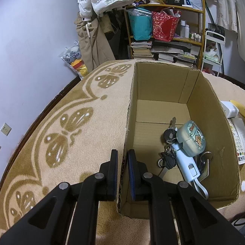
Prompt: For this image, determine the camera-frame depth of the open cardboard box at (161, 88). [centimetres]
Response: The camera is 24.8 cm from the open cardboard box at (161, 88).

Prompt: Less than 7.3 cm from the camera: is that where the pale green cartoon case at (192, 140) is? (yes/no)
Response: no

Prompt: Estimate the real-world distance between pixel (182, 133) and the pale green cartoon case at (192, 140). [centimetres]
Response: Approximately 2.0 cm.

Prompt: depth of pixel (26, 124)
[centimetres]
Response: Estimated at 79.2 cm.

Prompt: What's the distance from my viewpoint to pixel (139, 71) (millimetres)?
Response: About 219 mm.

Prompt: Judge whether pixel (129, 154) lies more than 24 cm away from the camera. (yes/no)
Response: no

